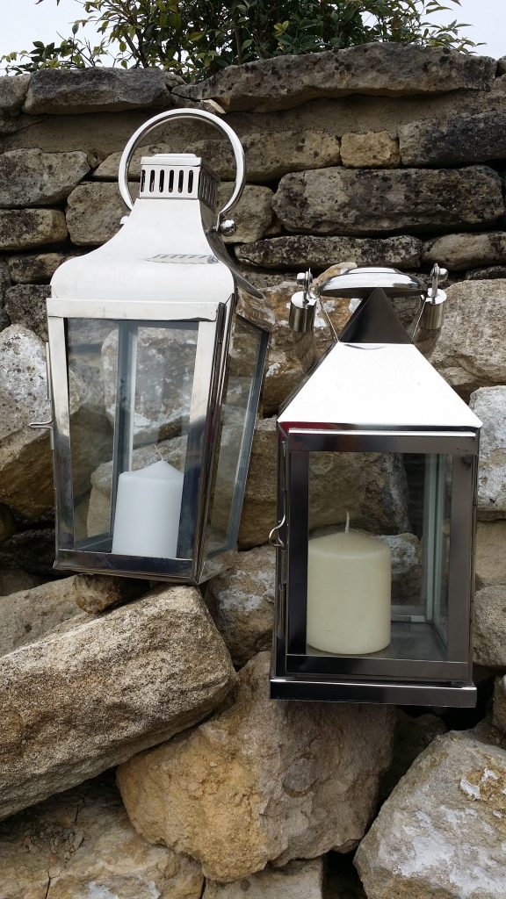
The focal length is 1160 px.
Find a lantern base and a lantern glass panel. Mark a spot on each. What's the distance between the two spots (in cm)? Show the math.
Lantern base: at (374, 692), depth ≈ 98.6 cm
Lantern glass panel: at (133, 435), depth ≈ 106.9 cm
Gap in the image plane ≈ 30.5 cm
Depth gap = 106.9 − 98.6 = 8.3 cm
Straight-line distance = √(gap in the image plane² + depth gap²) = √(30.5² + 8.3²) = 31.6 cm
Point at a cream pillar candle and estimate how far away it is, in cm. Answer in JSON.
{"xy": [349, 593], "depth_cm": 99.8}
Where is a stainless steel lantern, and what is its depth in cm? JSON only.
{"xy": [155, 379], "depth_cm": 105.5}
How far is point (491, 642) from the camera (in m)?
1.084
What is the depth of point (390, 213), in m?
1.346
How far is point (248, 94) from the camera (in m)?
1.358
